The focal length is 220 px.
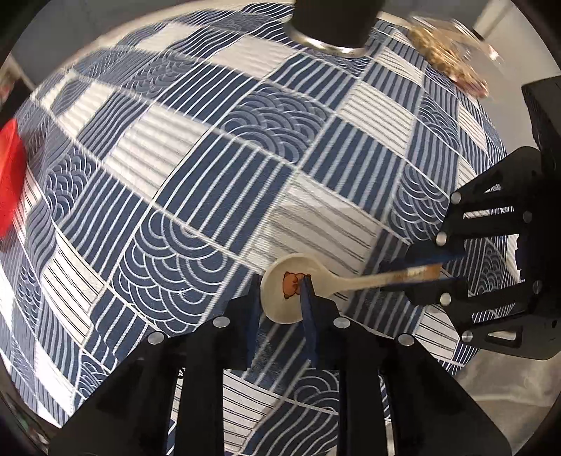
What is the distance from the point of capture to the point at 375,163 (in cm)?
16.9

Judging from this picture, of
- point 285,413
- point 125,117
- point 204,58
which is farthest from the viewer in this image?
point 204,58

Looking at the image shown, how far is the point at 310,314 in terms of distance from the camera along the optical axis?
0.09 meters

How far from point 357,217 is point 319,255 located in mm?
42

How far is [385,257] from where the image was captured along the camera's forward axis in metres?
0.15

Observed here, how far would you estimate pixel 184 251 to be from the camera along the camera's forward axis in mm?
140

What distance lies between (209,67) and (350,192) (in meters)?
0.20

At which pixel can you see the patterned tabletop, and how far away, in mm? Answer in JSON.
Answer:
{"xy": [217, 168], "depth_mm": 154}

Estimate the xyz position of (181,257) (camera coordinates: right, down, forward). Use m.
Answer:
(-0.068, 0.021, 0.139)

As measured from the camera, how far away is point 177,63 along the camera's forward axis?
176 millimetres

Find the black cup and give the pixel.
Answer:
[333, 25]

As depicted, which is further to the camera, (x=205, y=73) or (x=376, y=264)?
(x=205, y=73)

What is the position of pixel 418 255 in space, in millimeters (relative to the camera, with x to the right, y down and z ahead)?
(83, 16, 111)

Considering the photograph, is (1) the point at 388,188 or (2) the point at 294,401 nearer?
(2) the point at 294,401

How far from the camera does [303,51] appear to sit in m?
0.19

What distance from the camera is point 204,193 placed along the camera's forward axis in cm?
15.0

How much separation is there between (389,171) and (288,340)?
159 millimetres

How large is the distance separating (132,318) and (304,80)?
10.34 inches

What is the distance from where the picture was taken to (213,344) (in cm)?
6.5
